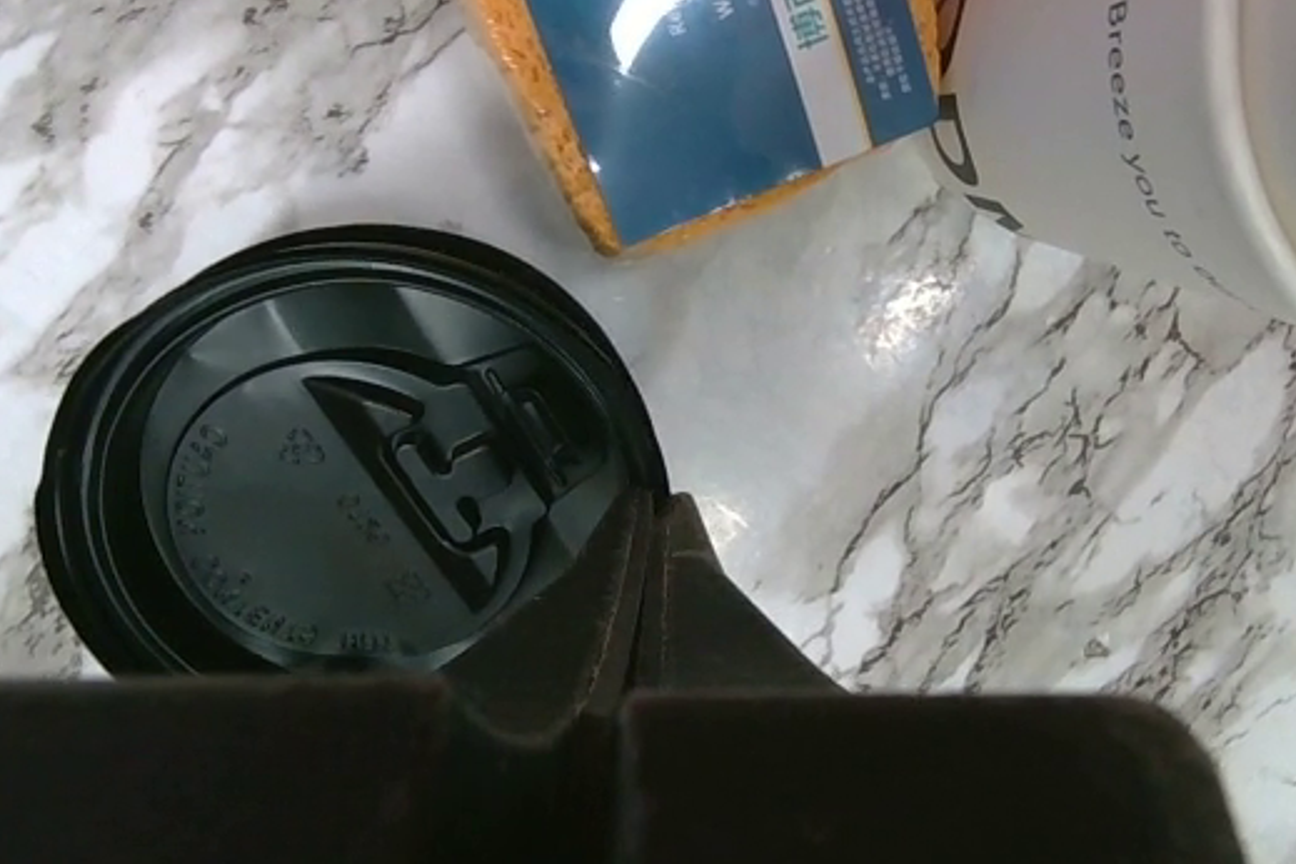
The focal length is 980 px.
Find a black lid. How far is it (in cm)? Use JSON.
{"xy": [368, 435], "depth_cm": 16.4}
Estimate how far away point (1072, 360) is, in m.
0.22
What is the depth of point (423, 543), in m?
0.17
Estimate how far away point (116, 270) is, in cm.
17.9
